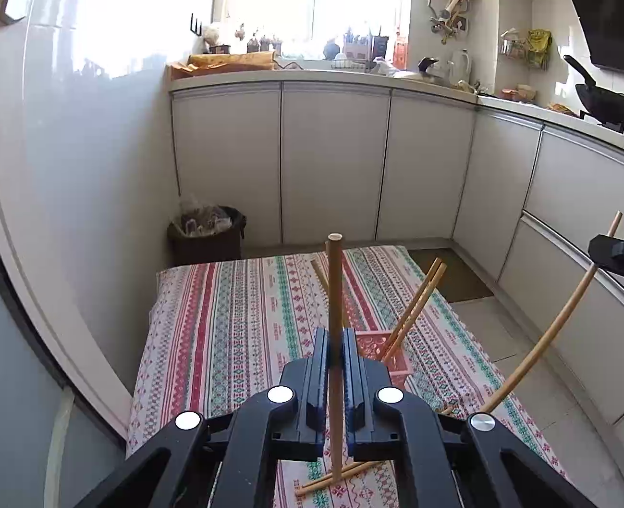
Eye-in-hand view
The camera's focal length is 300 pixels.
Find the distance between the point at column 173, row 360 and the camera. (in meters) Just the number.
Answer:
0.437
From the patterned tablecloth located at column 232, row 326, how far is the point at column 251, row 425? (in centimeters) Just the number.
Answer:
47.8
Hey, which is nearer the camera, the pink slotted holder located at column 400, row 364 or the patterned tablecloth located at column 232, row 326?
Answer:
pink slotted holder
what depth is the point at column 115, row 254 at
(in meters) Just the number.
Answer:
0.559
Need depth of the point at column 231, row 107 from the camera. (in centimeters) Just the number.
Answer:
93.0
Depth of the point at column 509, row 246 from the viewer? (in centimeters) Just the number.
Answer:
93.7
